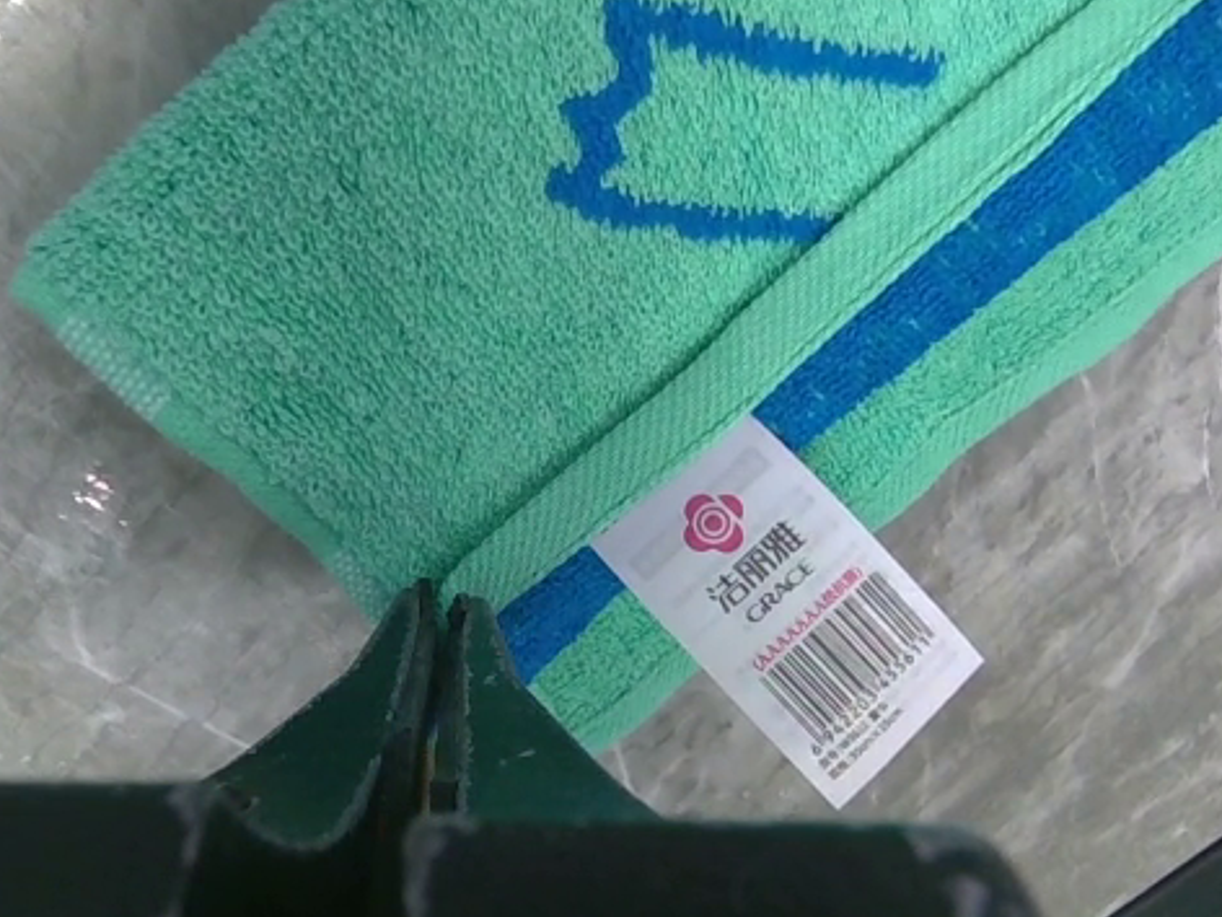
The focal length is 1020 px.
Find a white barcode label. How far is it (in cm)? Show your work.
Position in the image: (785, 607)
Opposite edges: (713, 677), (868, 532)
Size in pixels = sqrt((868 - 713)^2 + (677 - 532)^2) = 212 px
Actual size ≈ 3.2 cm
Depth = focal length * actual size / size in pixels = 1020 * 3.2 / 212 = 15.4 cm
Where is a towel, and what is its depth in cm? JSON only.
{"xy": [521, 205], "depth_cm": 13.3}
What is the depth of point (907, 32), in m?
0.135
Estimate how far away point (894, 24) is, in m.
0.134
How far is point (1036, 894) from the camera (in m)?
0.263
